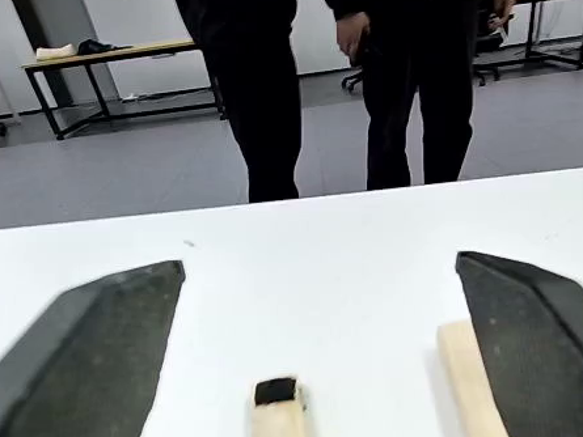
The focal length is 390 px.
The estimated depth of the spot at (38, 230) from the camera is 510mm.
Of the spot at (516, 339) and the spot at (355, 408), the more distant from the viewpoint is the spot at (355, 408).
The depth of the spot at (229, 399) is 229mm.
